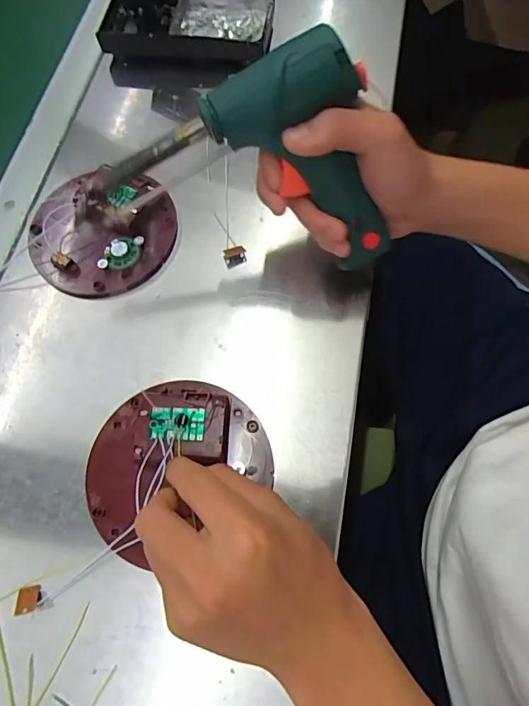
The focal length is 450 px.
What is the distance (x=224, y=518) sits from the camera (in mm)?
213

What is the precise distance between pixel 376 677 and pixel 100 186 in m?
0.308

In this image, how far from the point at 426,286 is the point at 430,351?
0.071m

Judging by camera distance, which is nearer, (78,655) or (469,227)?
(78,655)

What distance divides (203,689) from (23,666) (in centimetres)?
10.8

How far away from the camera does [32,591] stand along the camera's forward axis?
10.99 inches

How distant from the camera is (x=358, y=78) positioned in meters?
0.264

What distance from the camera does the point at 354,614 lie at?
24.0 centimetres

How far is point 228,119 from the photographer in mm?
262

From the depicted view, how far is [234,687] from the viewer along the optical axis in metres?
0.259

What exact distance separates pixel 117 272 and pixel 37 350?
85mm

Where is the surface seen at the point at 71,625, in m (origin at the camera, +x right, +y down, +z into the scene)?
(-0.118, 0.166, 0.274)

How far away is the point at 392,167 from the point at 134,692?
1.139 ft

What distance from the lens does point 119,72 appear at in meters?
0.481

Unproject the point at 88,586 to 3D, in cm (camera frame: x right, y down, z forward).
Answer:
(-11.1, 14.7, 28.3)

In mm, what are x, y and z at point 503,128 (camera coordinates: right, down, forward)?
(459, -431, 861)

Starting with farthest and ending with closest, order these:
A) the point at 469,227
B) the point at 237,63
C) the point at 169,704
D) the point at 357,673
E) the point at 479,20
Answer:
the point at 479,20, the point at 237,63, the point at 469,227, the point at 169,704, the point at 357,673

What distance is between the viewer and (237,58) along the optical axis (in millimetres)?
443

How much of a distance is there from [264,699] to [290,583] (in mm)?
93

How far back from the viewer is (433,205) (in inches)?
11.88

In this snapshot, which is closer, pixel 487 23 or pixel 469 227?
pixel 469 227

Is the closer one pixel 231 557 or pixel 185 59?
pixel 231 557

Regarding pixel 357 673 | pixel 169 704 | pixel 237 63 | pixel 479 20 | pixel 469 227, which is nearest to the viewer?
pixel 357 673
